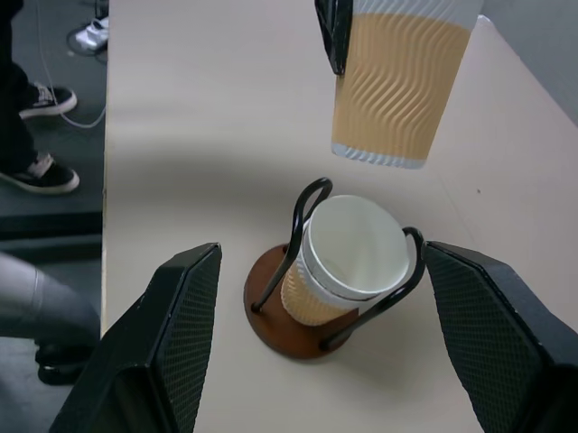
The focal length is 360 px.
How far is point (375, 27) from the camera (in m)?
0.157
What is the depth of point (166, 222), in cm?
31.4
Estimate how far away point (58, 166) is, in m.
1.072
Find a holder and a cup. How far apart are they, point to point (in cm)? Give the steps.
Holder: pixel (292, 338), depth ~ 28.4 cm
Cup: pixel (408, 44), depth ~ 15.6 cm
Difference in the image plane ~ 18.0 cm
Depth difference = 28.4 - 15.6 = 12.8 cm
Distance = sqrt(difference in the image plane**2 + depth difference**2) = sqrt(18.0**2 + 12.8**2) = 22.1 cm
